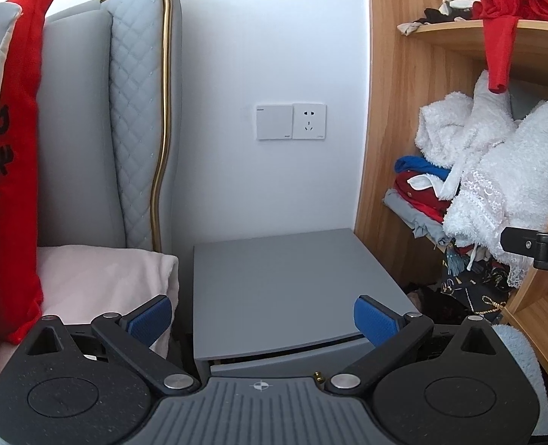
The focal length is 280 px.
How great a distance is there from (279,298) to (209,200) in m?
0.329

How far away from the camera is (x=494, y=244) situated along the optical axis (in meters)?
0.425

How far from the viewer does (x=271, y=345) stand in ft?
1.608

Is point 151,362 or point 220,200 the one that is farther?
point 220,200

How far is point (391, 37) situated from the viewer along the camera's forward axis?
61.4 cm

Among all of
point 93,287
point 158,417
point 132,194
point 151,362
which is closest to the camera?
point 158,417

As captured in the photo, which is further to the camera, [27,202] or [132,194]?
[132,194]

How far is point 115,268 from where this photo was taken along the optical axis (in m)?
0.417

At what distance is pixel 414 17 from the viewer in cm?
59.0

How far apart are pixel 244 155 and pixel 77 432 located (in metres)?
0.722

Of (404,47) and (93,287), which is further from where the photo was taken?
(404,47)

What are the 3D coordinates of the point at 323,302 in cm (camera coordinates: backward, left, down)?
(-58.7, -10.2, 16.3)

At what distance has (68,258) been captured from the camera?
0.428 m

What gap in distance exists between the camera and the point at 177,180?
0.724m

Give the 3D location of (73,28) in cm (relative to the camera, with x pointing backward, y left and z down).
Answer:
(-38.7, 39.3, -40.2)

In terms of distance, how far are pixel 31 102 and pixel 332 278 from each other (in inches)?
29.26

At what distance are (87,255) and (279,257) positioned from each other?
447 millimetres

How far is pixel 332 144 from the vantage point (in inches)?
29.42

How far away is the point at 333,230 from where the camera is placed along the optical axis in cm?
85.3

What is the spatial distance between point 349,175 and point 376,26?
1.391 ft

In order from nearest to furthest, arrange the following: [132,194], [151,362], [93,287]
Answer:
[151,362] < [93,287] < [132,194]

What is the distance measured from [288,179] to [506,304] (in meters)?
0.602

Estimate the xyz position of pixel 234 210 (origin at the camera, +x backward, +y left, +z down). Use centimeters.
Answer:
(-78.8, 10.5, -3.1)
